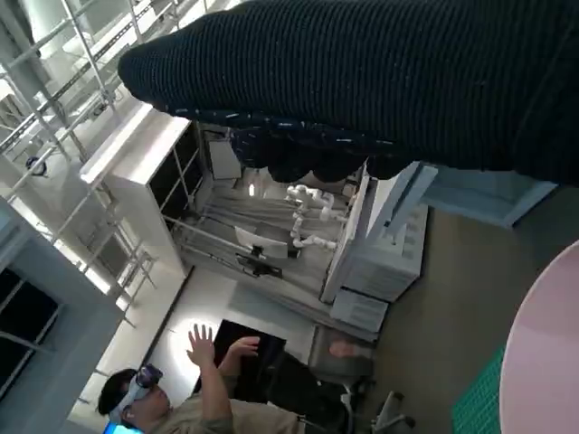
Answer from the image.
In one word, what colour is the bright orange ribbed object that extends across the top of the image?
Black

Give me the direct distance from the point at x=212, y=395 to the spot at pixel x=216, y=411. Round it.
5 centimetres

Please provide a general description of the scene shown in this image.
The image shows an indoor workspace, viewed at a tilted angle, with metal grid racks, pale cabinets and white robotic arms in the background. A dark, ribbed, glove-like form extends across the top of the view, and a rounded pale pink object is partly visible at the right edge. At the lower left, a person wearing a headset is holding up both hands.

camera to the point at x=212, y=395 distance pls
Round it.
114 centimetres

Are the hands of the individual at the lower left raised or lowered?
They are raised.

